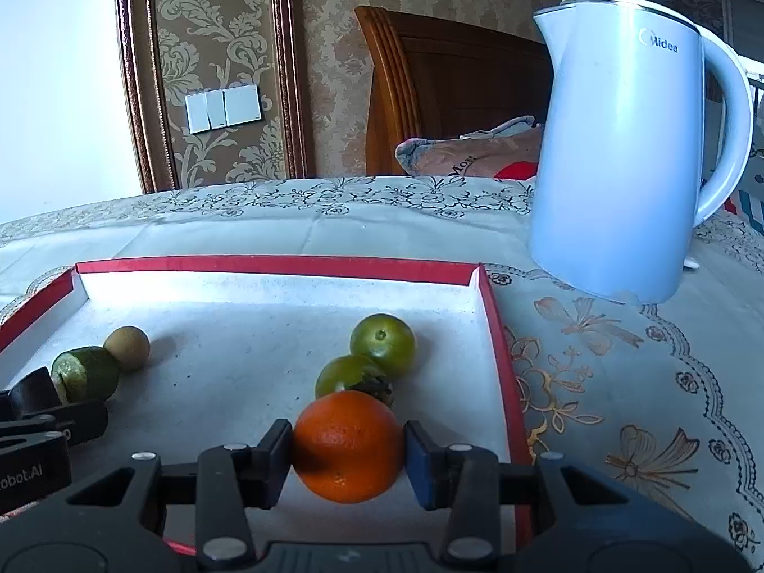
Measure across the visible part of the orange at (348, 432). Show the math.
Actual size: about 3.7 cm
Opposite edges: (348, 390), (348, 504)
Apparent size = 504 - 390 = 114 px
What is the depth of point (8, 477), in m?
0.090
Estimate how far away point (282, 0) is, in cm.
76.7
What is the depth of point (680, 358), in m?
0.209
